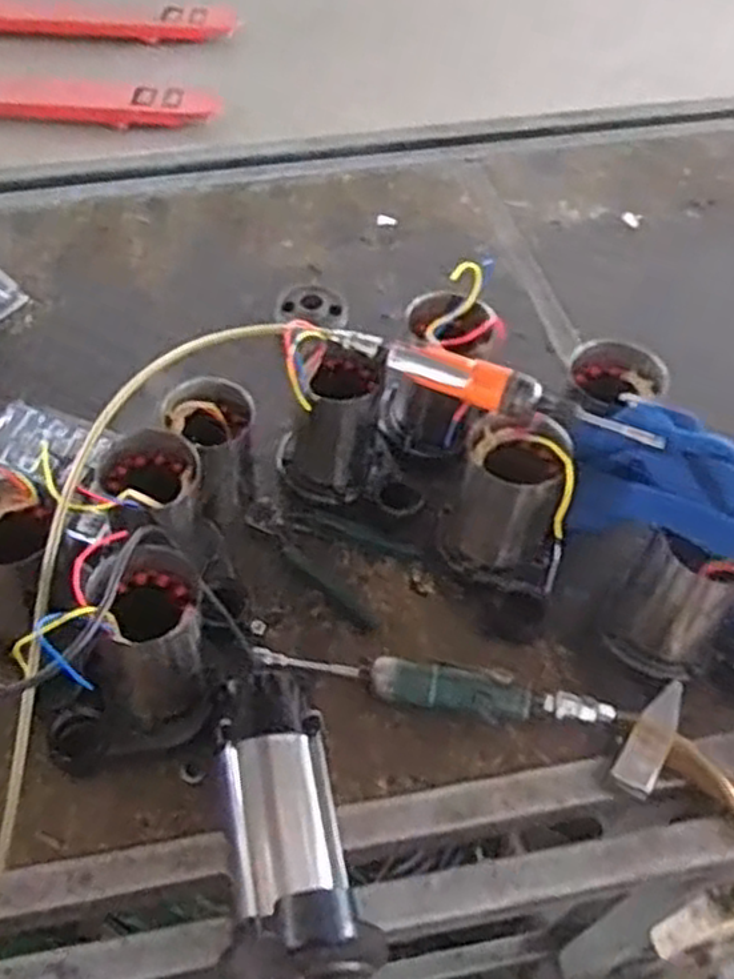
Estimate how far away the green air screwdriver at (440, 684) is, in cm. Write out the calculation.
Edges: (256, 659), (627, 716)
True size across the view ≈ 34.7 cm
Size in the image = √((627 − 256)² + (716 − 659)²) = 375 px
Focal length ≈ 920 px
Depth = focal length × true size ÷ size in the image = 920 × 34.7 ÷ 375 = 85.1 cm
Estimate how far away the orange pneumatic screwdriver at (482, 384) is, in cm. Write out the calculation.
Edges: (340, 337), (664, 446)
True size across the view ≈ 31.5 cm
Size in the image = √((664 − 340)² + (446 − 337)²) = 342 px
Depth = focal length × true size ÷ size in the image = 920 × 31.5 ÷ 342 = 84.7 cm
